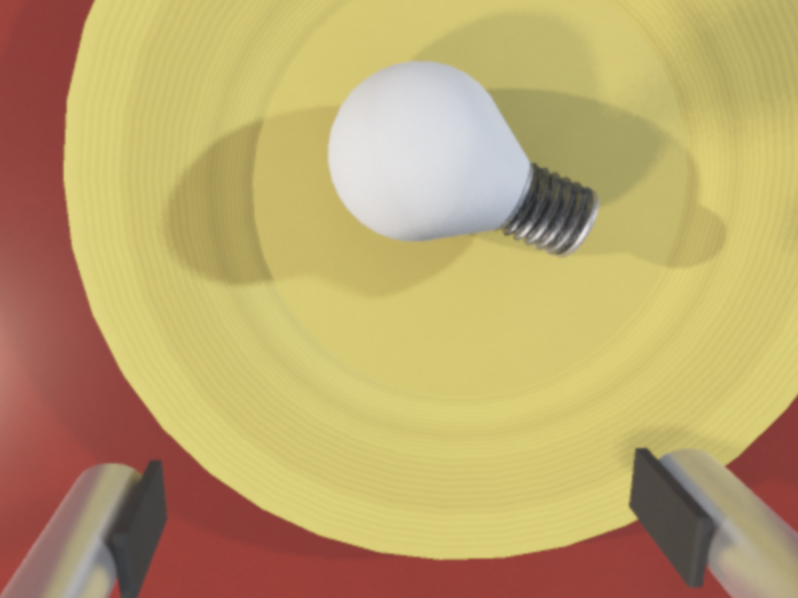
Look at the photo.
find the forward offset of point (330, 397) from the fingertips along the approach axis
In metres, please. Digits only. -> 0.064
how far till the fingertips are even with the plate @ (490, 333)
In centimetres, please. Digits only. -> 6.8
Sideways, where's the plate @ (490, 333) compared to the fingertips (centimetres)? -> 3.1 to the right
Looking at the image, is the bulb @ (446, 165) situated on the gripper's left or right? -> right
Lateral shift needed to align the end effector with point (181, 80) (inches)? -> 1.7 to the left
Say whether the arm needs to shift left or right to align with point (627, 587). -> right
